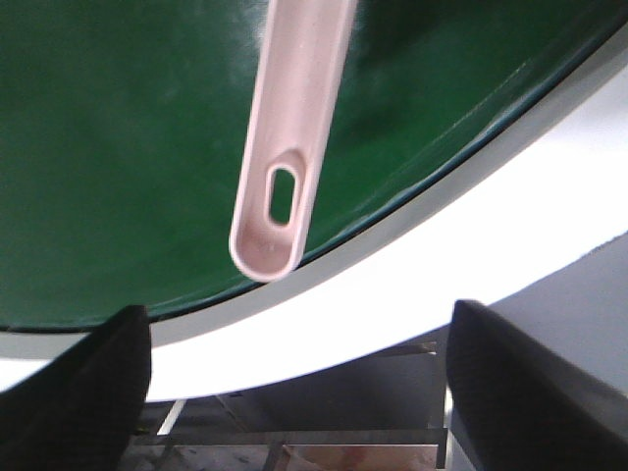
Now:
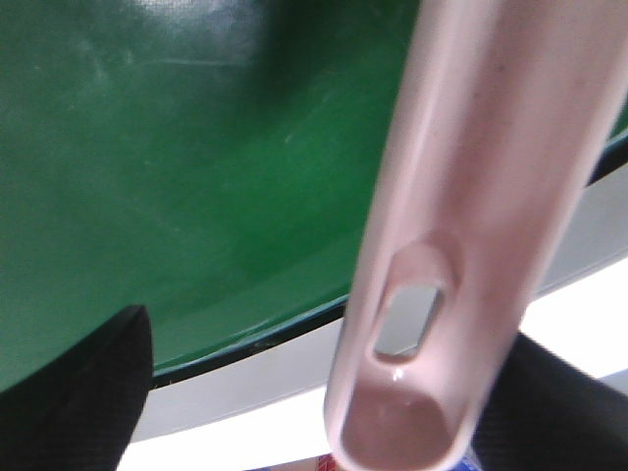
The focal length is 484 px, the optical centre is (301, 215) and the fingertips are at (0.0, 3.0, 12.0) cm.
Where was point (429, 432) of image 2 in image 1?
[283, 257]
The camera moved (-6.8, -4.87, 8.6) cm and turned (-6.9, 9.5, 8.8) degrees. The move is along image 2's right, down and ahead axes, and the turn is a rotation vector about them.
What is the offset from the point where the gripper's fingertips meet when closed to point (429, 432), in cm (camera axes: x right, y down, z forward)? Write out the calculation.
Same point in image 1: (283, 257)
Lens distortion: small
Corrected for the turn = (283, 257) rotated by (6.9, -9.5, -8.8) degrees = (204, 207)
Shift in x = 204 − 429 = -225 px
Pixels from centre = 204 − 301 = -97 px
Depth = (focal length × move right − pixels from centre × move ahead) ÷ shift = (484 × (-6.8) − (-97) × 8.6) ÷ (-225) = (-3291.2 − (-834.2)) ÷ (-225) = -2457 ÷ (-225) = 10.9 cm
Right of the camera = (x − centre x) × depth ÷ focal length = (429 − 301) × 10.9 ÷ 484 = 2.9 cm
Down from the camera = (y − centre y) × depth ÷ focal length = (432 − 215) × 10.9 ÷ 484 = 4.9 cm
Offset = (right, down, depth) − fingertips = (2.9, 4.9, 10.9) − (0.0, 3.0, 12.0) = (2.9, 1.9, -1.1) cm
Between the fingers? maybe
